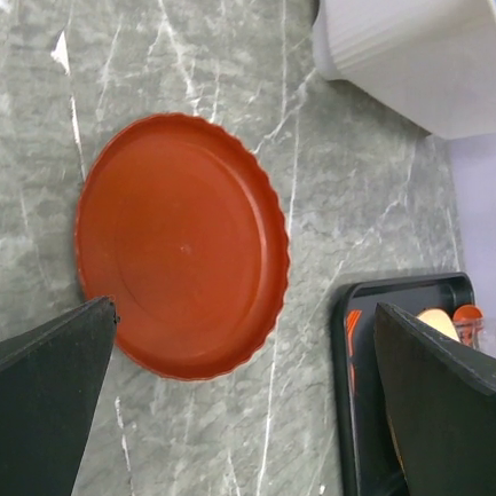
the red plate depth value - 12.0 inches.
